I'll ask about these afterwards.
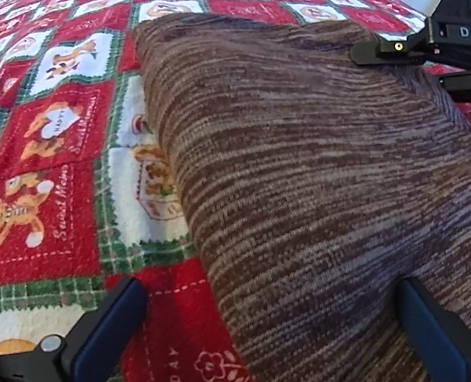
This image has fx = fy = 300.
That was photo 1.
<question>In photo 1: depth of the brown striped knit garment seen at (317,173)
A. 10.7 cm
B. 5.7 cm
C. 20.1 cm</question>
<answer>A. 10.7 cm</answer>
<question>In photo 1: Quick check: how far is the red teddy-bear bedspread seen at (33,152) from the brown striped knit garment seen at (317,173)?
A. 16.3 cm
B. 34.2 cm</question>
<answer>A. 16.3 cm</answer>
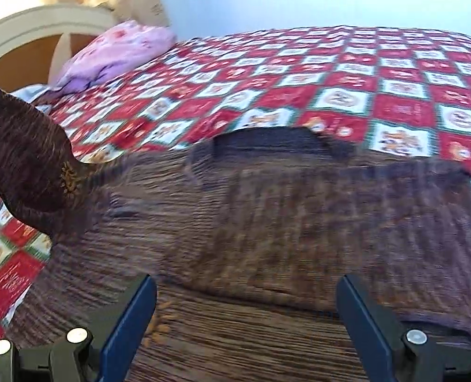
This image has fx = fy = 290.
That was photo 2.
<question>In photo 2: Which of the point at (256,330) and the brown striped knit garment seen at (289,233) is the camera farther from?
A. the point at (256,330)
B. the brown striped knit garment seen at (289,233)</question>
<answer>B. the brown striped knit garment seen at (289,233)</answer>
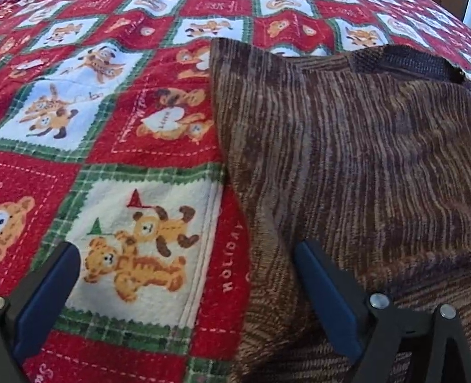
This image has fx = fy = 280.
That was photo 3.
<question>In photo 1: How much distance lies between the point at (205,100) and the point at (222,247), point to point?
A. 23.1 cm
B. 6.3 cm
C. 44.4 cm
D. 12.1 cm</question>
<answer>B. 6.3 cm</answer>
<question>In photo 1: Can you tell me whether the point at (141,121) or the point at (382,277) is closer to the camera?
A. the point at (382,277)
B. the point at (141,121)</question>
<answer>A. the point at (382,277)</answer>
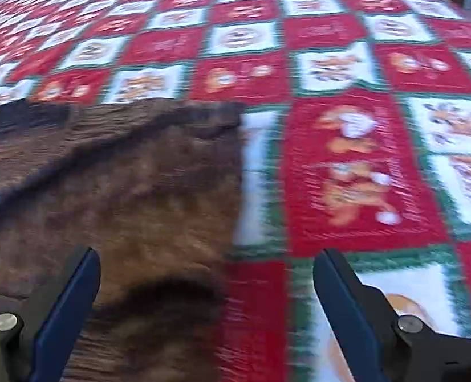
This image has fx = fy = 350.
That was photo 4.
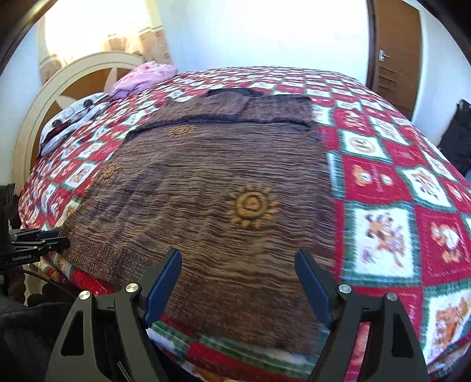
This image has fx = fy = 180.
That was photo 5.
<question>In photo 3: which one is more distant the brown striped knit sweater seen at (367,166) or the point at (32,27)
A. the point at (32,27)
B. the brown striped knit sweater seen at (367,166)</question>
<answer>A. the point at (32,27)</answer>
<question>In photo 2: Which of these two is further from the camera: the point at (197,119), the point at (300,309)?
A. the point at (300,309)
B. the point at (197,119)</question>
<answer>B. the point at (197,119)</answer>
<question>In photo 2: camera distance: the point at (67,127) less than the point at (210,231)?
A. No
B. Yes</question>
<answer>A. No</answer>
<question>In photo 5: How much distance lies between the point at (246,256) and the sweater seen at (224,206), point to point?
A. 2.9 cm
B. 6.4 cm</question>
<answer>B. 6.4 cm</answer>
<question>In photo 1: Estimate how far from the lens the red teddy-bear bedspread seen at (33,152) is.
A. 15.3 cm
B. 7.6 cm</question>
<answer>A. 15.3 cm</answer>
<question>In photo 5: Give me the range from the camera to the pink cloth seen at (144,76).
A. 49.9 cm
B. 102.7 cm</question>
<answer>B. 102.7 cm</answer>
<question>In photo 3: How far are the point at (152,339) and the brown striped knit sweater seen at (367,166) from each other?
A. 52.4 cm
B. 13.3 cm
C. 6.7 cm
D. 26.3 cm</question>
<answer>B. 13.3 cm</answer>
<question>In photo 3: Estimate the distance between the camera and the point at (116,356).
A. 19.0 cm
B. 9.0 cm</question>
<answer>B. 9.0 cm</answer>
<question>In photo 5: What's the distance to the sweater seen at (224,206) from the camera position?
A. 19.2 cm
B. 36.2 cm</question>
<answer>A. 19.2 cm</answer>
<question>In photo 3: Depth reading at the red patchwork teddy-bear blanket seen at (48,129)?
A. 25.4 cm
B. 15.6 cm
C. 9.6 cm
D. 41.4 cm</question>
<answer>B. 15.6 cm</answer>
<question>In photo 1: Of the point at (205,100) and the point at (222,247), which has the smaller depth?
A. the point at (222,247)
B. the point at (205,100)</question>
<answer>A. the point at (222,247)</answer>
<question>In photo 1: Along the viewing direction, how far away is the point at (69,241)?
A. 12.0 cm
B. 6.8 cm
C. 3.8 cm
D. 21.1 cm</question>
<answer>A. 12.0 cm</answer>
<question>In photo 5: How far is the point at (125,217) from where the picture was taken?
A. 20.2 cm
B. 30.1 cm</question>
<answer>A. 20.2 cm</answer>
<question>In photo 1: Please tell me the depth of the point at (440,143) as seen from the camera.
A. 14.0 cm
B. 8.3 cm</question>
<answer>A. 14.0 cm</answer>
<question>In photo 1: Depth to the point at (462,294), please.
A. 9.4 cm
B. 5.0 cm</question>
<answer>A. 9.4 cm</answer>
